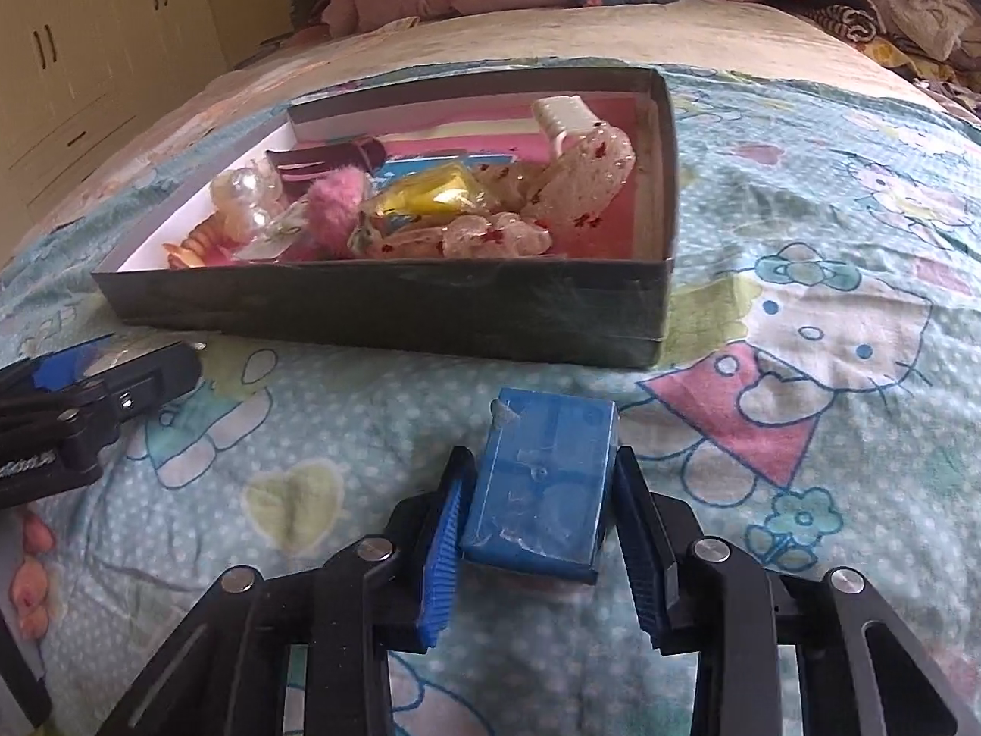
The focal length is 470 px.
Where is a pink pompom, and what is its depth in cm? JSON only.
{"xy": [333, 198], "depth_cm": 17.6}
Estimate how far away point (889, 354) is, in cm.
12.2
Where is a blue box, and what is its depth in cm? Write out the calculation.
Position in the image: (548, 458)
Opposite edges: (479, 473), (605, 493)
Size in the image = √((605 - 479)² + (493 - 473)²) = 128 px
Physical size ≈ 2.9 cm
Depth = focal length · physical size / size in the image = 470 · 2.9 / 128 = 10.6 cm
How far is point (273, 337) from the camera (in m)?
0.163
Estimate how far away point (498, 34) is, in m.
0.625
